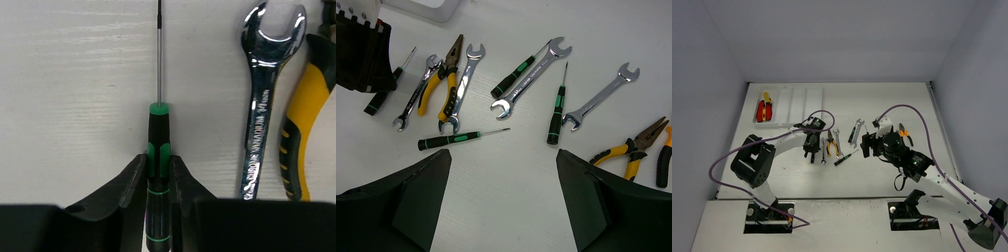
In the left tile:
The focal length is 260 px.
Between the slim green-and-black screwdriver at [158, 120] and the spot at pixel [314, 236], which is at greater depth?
slim green-and-black screwdriver at [158, 120]
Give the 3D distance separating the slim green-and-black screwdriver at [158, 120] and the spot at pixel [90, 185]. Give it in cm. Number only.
6.7
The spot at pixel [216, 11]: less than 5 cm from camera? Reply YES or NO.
NO
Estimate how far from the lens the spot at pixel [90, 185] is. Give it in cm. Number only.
16.1
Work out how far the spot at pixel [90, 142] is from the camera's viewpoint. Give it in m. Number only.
0.147
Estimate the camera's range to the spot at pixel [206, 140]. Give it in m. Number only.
0.144
